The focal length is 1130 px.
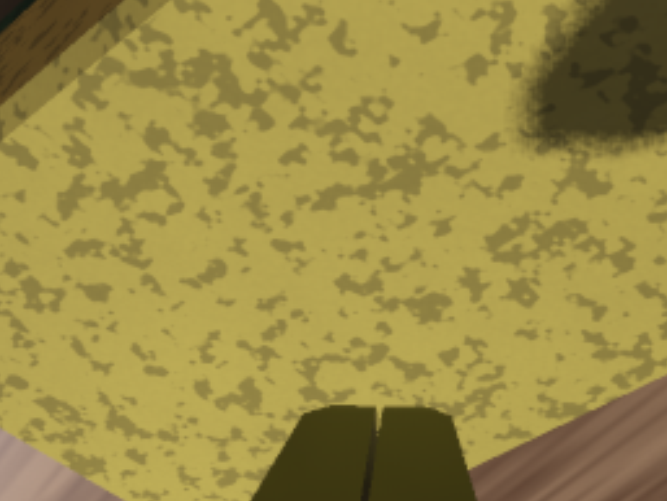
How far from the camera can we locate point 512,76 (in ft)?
0.312

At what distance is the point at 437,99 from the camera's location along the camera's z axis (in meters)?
0.098

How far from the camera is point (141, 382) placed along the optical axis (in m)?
0.131

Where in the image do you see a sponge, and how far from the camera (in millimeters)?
(411, 92), 98 millimeters

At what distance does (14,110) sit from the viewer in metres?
0.107

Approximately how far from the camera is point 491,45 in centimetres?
9.3

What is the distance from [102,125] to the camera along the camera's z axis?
10.5cm
